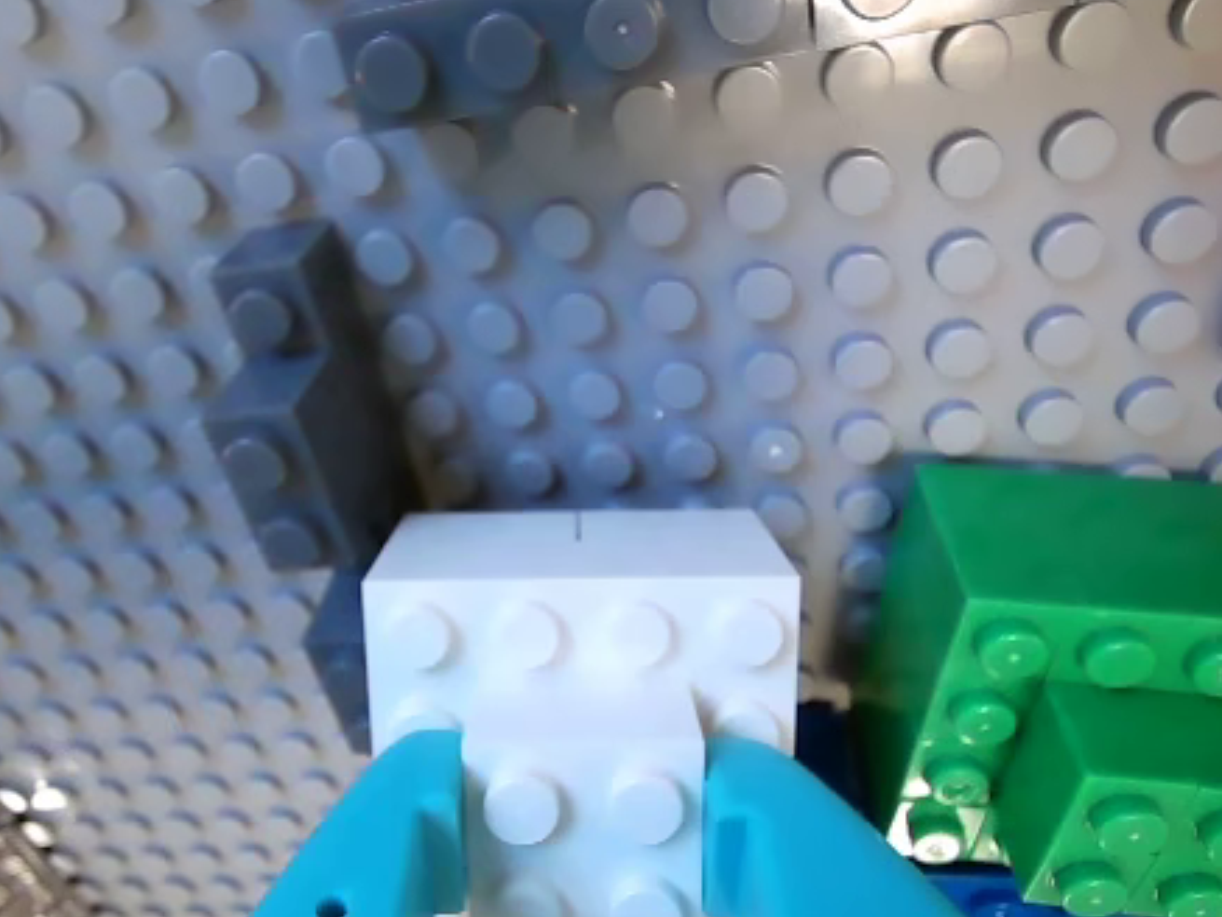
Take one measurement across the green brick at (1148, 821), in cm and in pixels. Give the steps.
True size ≈ 1.7 cm
Opposite edges: (1139, 913), (1163, 693)
Size in pixels = sqrt((1163 - 1139)^2 + (913 - 693)^2) = 221 px
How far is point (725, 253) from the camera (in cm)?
7.7
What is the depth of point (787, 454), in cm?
8.6
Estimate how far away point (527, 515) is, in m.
0.087
